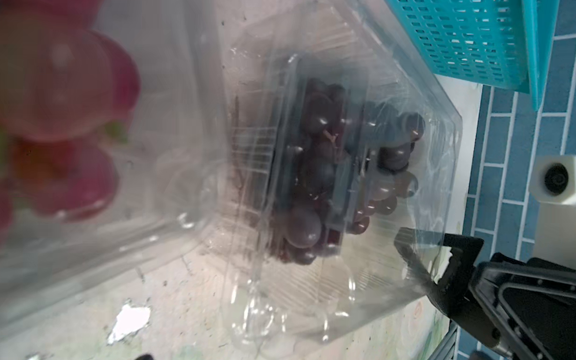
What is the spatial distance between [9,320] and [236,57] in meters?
0.128

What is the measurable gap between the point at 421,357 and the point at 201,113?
0.505 meters

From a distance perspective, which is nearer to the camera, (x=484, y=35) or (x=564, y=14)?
(x=484, y=35)

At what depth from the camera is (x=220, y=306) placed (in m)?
0.172

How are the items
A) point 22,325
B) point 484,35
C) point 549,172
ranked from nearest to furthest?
point 22,325, point 549,172, point 484,35

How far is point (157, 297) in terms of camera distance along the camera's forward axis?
0.145 meters

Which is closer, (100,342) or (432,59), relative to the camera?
(100,342)

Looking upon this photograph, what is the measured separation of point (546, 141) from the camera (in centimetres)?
53.4

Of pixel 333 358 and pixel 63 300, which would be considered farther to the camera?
pixel 333 358

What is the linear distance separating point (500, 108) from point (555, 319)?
21.81 inches

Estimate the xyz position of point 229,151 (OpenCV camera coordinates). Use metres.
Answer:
(-0.029, -0.014, 0.162)

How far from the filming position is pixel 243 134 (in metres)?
0.167

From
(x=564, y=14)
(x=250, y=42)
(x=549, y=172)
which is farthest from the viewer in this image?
(x=564, y=14)

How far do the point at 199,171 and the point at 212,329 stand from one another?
0.080m

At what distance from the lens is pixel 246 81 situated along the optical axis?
0.536 feet

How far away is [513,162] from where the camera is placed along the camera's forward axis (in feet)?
1.869

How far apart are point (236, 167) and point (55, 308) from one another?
0.290 ft

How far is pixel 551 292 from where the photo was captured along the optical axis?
0.152 meters

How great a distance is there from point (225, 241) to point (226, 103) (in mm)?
66

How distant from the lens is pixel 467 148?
522 mm

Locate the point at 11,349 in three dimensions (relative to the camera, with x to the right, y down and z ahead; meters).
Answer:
(-0.091, 0.052, 0.111)

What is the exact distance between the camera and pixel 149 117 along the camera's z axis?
13.2cm

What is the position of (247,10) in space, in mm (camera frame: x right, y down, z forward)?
(-20, -79, 158)
